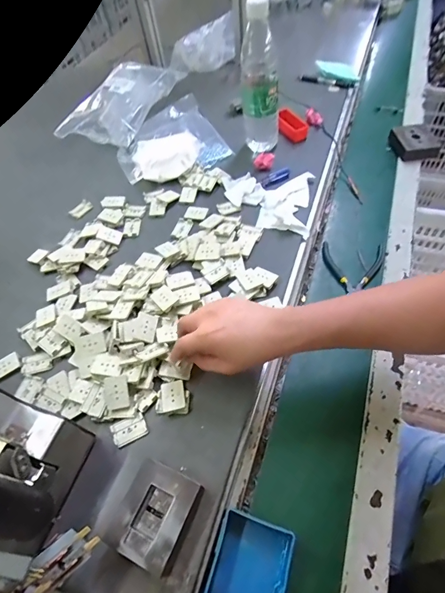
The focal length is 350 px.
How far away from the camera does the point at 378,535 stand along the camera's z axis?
35.0 centimetres

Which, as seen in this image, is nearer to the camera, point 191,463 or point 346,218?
point 191,463

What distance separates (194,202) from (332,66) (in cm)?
52.6

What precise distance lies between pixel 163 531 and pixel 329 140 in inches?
26.50

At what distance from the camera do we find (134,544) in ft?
1.060

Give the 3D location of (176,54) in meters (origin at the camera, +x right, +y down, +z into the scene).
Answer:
(-0.112, -0.591, 0.855)

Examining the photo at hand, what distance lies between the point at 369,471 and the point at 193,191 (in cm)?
48.5

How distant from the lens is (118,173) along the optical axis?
65.3 centimetres

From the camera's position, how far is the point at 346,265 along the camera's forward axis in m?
0.531

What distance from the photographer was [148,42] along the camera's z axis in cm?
86.5

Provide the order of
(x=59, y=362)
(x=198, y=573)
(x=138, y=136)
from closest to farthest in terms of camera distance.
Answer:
(x=198, y=573) → (x=59, y=362) → (x=138, y=136)

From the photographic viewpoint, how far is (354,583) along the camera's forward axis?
0.329m

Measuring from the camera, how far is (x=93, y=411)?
0.409 m

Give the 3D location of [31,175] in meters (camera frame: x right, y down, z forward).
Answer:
(-0.395, -0.251, 0.726)

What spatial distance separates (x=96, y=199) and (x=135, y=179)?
0.085 metres

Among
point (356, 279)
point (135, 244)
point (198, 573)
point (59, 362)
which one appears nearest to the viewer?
point (198, 573)

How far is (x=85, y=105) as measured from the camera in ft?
2.412

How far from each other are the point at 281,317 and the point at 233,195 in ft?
0.995

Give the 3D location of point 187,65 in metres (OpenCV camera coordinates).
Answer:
(-0.085, -0.566, 0.860)

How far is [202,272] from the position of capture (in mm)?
501

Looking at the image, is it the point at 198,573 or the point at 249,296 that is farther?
the point at 249,296

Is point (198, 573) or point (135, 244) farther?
point (135, 244)

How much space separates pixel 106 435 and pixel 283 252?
348 mm
